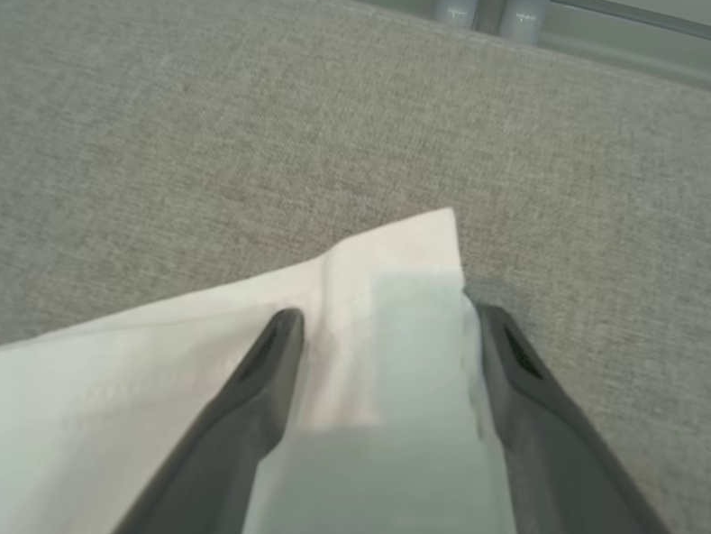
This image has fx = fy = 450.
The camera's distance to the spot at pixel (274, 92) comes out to 0.128 metres.
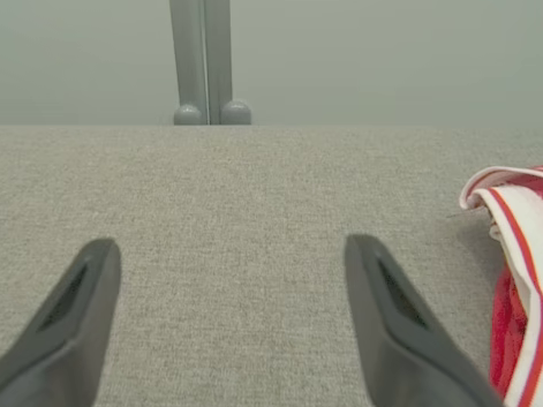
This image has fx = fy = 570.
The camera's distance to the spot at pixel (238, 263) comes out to 0.273 metres.
